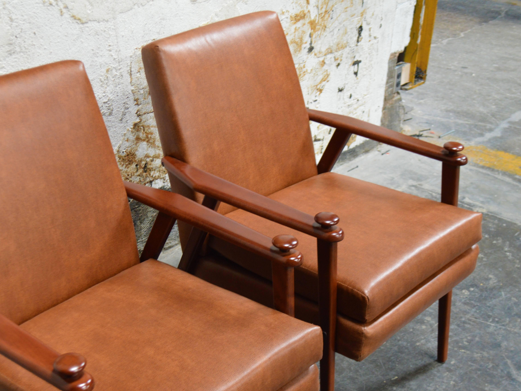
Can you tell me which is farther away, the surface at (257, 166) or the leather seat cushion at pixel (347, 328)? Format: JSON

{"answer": "surface at (257, 166)"}

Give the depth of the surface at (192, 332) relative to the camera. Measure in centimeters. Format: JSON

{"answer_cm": 193.0}

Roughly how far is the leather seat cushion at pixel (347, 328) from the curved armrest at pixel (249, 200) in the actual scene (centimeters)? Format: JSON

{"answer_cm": 34.8}

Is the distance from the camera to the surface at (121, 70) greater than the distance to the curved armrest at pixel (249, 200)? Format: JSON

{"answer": true}

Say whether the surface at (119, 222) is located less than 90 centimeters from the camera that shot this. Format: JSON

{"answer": false}

